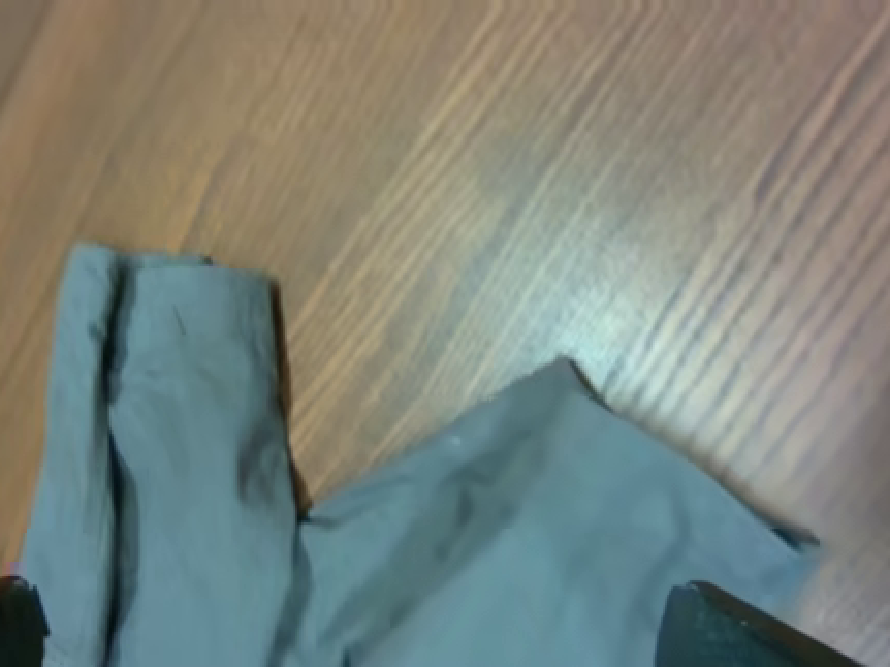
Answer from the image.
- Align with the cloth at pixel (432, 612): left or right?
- That's right.
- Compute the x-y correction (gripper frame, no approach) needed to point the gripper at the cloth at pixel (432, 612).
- You'd move 4.1 centimetres right and 18.8 centimetres down.
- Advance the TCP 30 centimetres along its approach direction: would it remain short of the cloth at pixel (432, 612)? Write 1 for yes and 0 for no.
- 0
